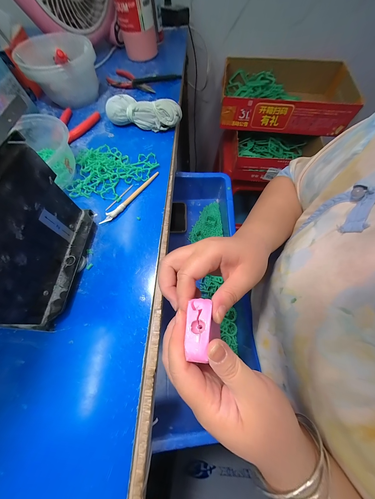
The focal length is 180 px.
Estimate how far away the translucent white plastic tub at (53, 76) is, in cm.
34.3
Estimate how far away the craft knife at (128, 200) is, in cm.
26.7
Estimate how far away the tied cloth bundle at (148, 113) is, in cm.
32.4
